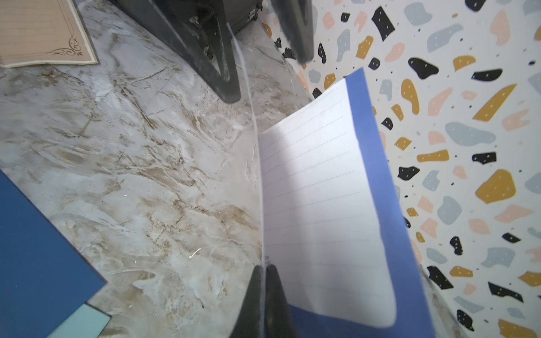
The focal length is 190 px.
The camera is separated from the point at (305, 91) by 51.1 centimetres.
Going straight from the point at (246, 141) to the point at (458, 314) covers 60.8 centimetres.
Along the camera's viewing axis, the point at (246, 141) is 35.5 centimetres out.
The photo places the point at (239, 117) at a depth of 36.9 centimetres.
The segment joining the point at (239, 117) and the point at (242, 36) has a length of 24.1 centimetres.
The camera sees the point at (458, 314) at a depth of 43.8 centimetres.
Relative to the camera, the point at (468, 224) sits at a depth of 37.2 centimetres.
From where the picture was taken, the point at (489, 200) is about 33.9 centimetres away.
